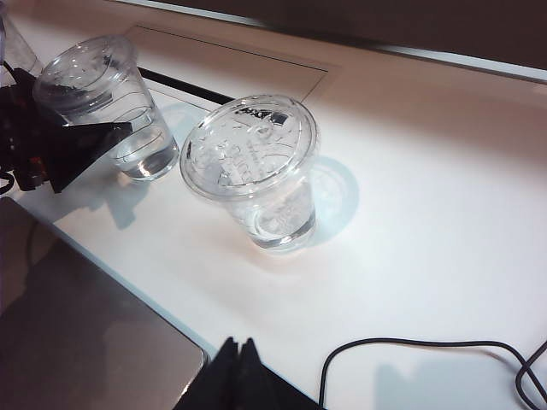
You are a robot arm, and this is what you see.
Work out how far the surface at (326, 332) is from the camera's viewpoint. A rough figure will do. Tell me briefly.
The camera is separated from the surface at (326, 332) by 0.28 m.
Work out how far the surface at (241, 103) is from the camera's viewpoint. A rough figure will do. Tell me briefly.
The camera is separated from the surface at (241, 103) by 0.28 m.
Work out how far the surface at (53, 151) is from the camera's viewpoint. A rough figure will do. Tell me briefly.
The camera is separated from the surface at (53, 151) by 0.32 m.
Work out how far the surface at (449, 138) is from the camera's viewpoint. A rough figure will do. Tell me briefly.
The camera is separated from the surface at (449, 138) by 0.35 m.
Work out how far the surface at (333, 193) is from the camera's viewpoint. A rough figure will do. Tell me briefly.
The camera is separated from the surface at (333, 193) by 0.35 m.
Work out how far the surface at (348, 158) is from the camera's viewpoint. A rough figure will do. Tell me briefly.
The camera is separated from the surface at (348, 158) by 0.37 m.
